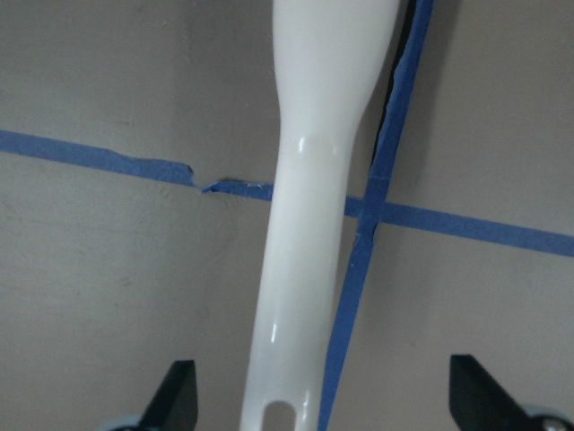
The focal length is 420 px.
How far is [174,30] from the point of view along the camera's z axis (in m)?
0.17

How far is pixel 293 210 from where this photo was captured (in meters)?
0.13

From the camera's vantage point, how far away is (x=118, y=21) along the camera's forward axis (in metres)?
0.17

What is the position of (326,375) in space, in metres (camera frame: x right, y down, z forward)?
(0.020, 0.083, 0.218)

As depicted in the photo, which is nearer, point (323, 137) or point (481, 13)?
point (323, 137)

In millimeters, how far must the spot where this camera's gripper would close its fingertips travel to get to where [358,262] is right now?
57

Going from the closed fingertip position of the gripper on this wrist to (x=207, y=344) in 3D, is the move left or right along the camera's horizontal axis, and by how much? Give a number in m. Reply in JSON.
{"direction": "left", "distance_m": 0.054}

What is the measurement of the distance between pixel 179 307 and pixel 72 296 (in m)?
0.06

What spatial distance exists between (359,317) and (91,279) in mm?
134

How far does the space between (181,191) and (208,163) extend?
1.9 cm

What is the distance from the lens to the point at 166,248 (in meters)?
0.20

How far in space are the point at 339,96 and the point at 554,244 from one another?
135 mm

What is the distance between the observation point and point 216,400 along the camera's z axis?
0.737ft

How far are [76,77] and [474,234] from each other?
192 millimetres

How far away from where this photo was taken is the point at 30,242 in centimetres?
20.3

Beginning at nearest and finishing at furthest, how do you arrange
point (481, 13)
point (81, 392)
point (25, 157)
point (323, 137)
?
point (323, 137), point (481, 13), point (25, 157), point (81, 392)

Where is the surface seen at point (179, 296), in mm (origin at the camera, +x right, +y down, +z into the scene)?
(-54, 40, 208)

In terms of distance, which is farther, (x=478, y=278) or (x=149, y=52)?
(x=478, y=278)

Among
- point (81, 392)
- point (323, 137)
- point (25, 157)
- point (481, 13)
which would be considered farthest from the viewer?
point (81, 392)

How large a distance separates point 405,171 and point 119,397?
7.52 inches

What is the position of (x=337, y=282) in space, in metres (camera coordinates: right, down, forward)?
(0.024, 0.032, 0.202)

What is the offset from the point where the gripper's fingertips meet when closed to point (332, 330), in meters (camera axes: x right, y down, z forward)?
(0.010, 0.000, 0.050)

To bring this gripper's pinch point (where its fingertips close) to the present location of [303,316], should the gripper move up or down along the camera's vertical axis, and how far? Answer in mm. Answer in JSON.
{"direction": "up", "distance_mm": 27}

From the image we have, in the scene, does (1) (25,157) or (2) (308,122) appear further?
(1) (25,157)

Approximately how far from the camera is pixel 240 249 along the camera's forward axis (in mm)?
200

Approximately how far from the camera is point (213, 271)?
0.20 meters

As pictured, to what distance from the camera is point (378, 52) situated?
4.98 inches
